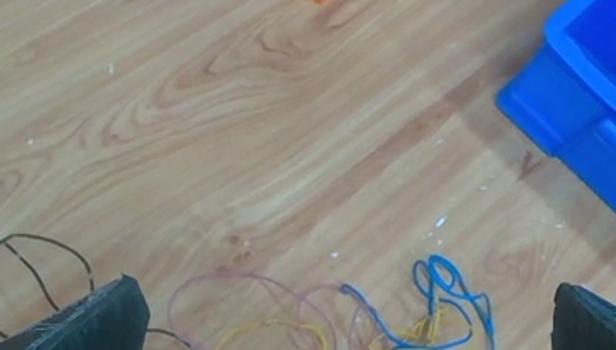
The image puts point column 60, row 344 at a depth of 11 centimetres.
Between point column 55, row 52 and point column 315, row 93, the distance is 16 centimetres.
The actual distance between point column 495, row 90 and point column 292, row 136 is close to 14 centimetres.
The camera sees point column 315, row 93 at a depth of 46 centimetres.
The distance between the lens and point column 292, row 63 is 46 centimetres.
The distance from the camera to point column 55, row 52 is 44 centimetres.
